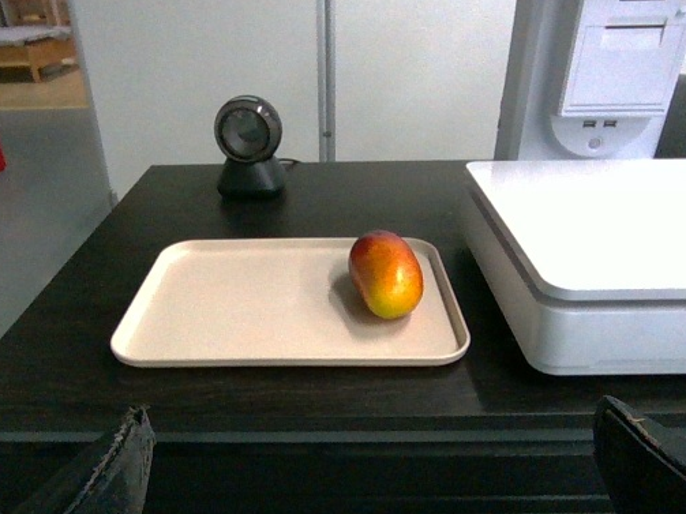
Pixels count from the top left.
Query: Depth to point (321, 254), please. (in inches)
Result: 24.1
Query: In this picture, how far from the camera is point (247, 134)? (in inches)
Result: 29.4
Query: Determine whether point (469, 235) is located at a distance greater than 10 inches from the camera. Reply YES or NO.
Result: YES
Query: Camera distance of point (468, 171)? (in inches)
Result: 23.5
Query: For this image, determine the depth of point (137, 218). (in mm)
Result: 709
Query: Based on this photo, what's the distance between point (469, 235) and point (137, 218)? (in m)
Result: 0.420
